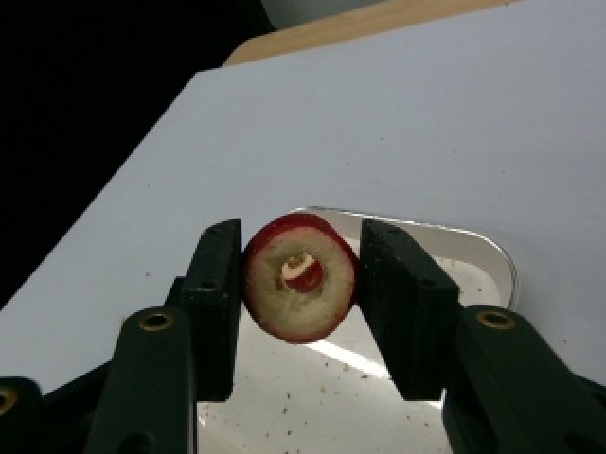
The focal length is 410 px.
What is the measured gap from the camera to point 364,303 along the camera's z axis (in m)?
0.098

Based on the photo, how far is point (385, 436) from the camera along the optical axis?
175 mm

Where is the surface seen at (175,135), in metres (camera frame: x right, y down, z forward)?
(-0.156, -0.112, 0.489)

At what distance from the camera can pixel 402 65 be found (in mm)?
336

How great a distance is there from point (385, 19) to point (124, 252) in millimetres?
347

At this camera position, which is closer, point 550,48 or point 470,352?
point 470,352

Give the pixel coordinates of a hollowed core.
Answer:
[300,277]

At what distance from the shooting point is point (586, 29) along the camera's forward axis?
26.3cm

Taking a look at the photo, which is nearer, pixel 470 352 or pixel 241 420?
pixel 470 352

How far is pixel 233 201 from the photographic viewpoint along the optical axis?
1.115 ft

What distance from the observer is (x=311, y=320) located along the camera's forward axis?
81 mm

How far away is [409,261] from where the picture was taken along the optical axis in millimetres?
80

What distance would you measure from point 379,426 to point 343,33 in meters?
0.402

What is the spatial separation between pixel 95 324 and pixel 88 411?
311 mm

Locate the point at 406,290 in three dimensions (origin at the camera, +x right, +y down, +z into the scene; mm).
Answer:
(18, 12, 77)

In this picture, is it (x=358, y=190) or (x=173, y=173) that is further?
(x=173, y=173)

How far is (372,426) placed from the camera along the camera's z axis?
7.06 inches

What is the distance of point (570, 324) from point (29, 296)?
484 mm
